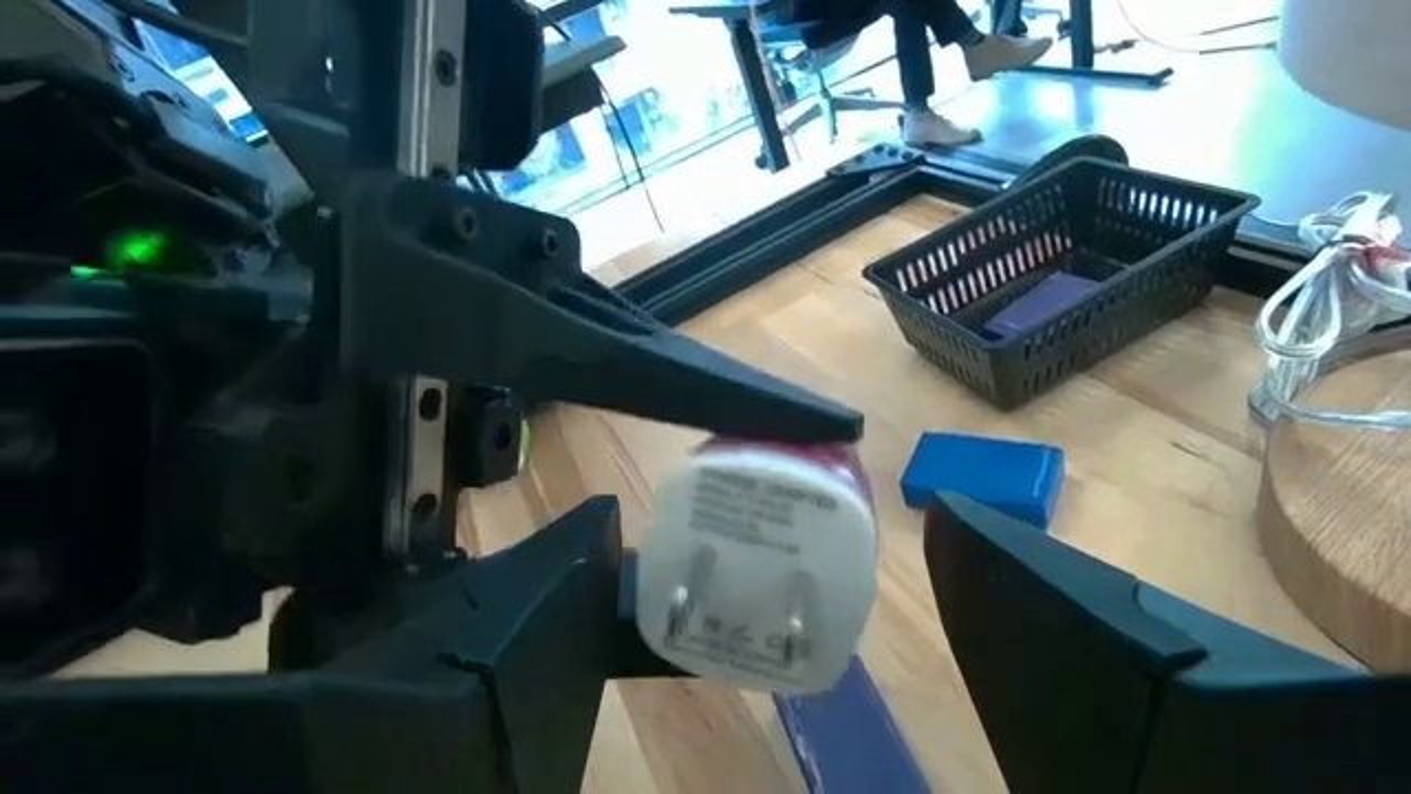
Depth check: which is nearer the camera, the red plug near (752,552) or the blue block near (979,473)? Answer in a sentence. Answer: From the camera's viewpoint, the closer of the red plug near (752,552) and the blue block near (979,473) is the red plug.
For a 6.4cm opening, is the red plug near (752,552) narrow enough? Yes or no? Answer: yes
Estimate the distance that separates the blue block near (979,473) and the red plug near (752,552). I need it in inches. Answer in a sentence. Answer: Measured point to point, the blue block near (979,473) and the red plug near (752,552) are 9.6in apart.
